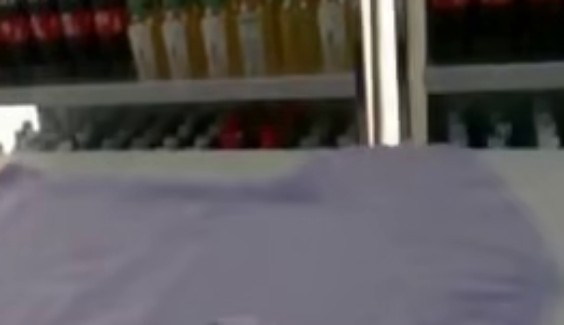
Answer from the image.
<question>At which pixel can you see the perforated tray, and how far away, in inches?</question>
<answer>Perforated tray not visible.</answer>
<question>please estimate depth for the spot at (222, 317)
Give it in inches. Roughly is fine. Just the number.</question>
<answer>19</answer>
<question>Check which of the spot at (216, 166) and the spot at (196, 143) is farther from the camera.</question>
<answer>spot at (196, 143)</answer>
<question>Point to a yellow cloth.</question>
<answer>No yellow cloth in view.</answer>
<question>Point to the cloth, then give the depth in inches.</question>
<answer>(175, 278), 21 inches</answer>
